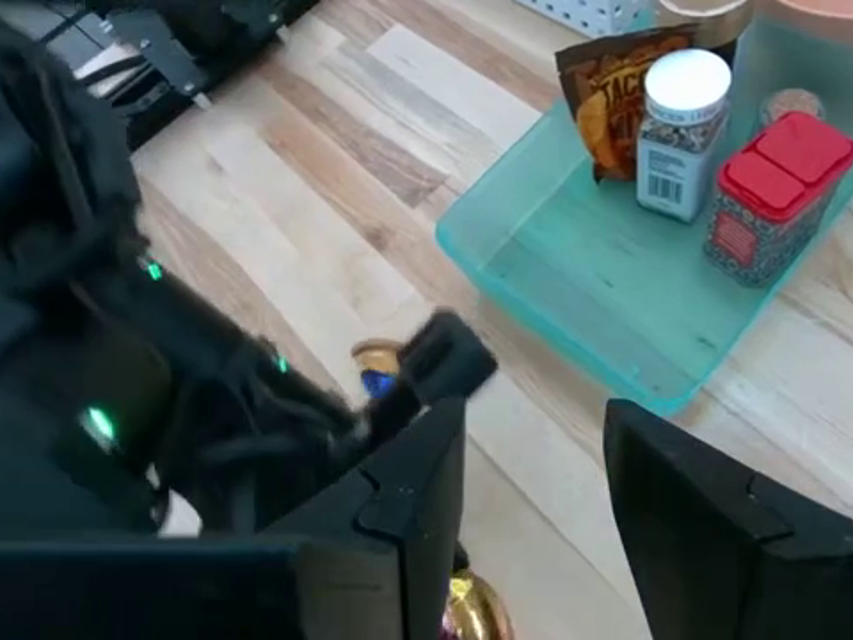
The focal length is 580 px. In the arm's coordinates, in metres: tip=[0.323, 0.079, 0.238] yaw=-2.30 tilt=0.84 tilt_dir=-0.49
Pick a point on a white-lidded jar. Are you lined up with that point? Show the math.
White-lidded jar: at (688, 73)
Where the gripper would land if it went straight down: (615, 546)
Offset right in the image ~ 0.068 m
Offset up in the image ~ 0.231 m
Image right, in the arm's axes = (cos(yaw), sin(yaw)) = (cos(-2.30), sin(-2.30)) = (-0.666, -0.746)
Image up, in the arm's axes = (-sin(yaw), cos(yaw)) = (0.746, -0.666)
Move = offset right * image right + offset up * image up = 0.068 * (-0.666, -0.746) + 0.231 * (0.746, -0.666) = (0.127, -0.205) m
New position = tip + move = (0.323, 0.079) + (0.127, -0.205) = (0.450, -0.126) m
Length of the move = sqrt(0.127**2 + (-0.205)**2) = 0.241 m
Lined up (within 0.02 m)? 0.241 >= 0.02, so no
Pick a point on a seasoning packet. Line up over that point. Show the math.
Seasoning packet: at (601, 64)
Where the gripper would land if it went straight down: (615, 546)
Offset right in the image ~ 0.022 m (measured in the arm's xy plane; from this camera angle, the point appears left of the landing spot)
Offset up in the image ~ 0.250 m
Image right, in the arm's axes = (cos(yaw), sin(yaw)) = (cos(-2.30), sin(-2.30)) = (-0.666, -0.746)
Image up, in the arm's axes = (-sin(yaw), cos(yaw)) = (0.746, -0.666)
Move = offset right * image right + offset up * image up = 0.022 * (-0.666, -0.746) + 0.250 * (0.746, -0.666) = (0.172, -0.183) m
New position = tip + move = (0.323, 0.079) + (0.172, -0.183) = (0.495, -0.104) m
Length of the move = sqrt(0.172**2 + (-0.183)**2) = 0.251 m
Lined up before moving (within 0.02 m)? 0.251 >= 0.02, so no
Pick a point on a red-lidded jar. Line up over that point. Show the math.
Red-lidded jar: at (779, 178)
Where the gripper would land if it went straight down: (615, 546)
Offset right in the image ~ 0.107 m
Offset up in the image ~ 0.173 m
Image right, in the arm's axes = (cos(yaw), sin(yaw)) = (cos(-2.30), sin(-2.30)) = (-0.666, -0.746)
Image up, in the arm's axes = (-sin(yaw), cos(yaw)) = (0.746, -0.666)
Move = offset right * image right + offset up * image up = 0.107 * (-0.666, -0.746) + 0.173 * (0.746, -0.666) = (0.058, -0.195) m
New position = tip + move = (0.323, 0.079) + (0.058, -0.195) = (0.381, -0.116) m
Length of the move = sqrt(0.058**2 + (-0.195)**2) = 0.203 m
Lined up before moving (within 0.02 m)? 0.203 >= 0.02, so no
